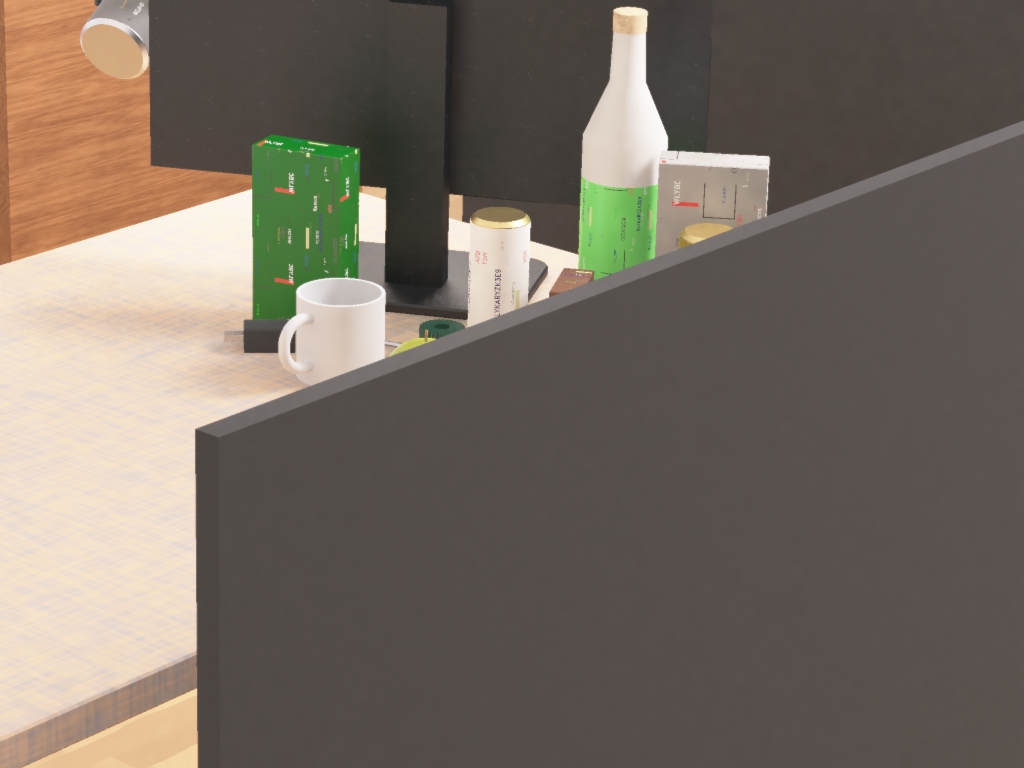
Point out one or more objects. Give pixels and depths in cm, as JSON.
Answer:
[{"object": "box", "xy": [301, 220], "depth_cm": 293.4}, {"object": "mug", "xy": [334, 329], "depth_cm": 282.0}]

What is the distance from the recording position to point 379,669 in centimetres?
214.9

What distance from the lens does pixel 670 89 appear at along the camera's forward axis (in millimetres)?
2980

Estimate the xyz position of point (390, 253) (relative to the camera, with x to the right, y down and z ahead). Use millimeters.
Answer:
(-114, -122, 3068)

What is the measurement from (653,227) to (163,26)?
1.682 ft

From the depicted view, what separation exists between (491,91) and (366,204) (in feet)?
1.163

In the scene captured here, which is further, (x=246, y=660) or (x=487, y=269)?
(x=487, y=269)

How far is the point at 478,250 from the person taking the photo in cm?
286.9

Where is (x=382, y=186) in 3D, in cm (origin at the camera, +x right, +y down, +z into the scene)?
(-12.2, -18.5, 307.6)

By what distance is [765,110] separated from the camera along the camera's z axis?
11.037 ft

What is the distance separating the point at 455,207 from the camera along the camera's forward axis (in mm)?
5834

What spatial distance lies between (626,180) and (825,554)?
1.611 feet

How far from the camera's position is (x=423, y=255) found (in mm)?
3062

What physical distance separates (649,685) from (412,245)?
2.518ft

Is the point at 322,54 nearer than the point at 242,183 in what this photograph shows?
Yes

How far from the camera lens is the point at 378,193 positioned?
5900 millimetres

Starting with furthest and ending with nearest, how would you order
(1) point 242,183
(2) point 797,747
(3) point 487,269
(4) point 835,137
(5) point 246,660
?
(1) point 242,183
(4) point 835,137
(3) point 487,269
(2) point 797,747
(5) point 246,660

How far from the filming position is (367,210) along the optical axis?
3.319m
